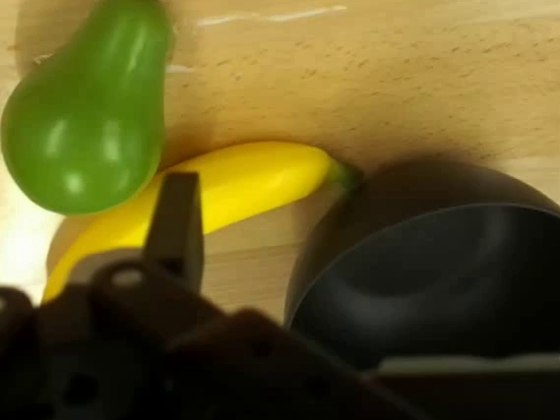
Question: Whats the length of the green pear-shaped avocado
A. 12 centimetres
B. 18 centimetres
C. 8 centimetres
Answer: C.

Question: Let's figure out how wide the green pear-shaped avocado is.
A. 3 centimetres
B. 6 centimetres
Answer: B.

